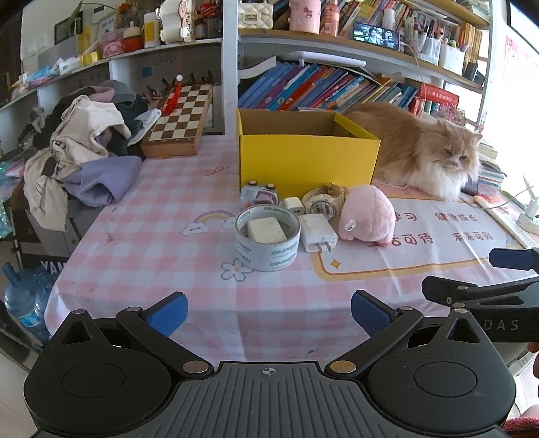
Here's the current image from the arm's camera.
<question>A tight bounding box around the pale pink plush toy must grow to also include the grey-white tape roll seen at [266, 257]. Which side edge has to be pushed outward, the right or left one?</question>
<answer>left</answer>
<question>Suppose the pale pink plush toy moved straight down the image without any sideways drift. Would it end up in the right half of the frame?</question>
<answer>yes</answer>
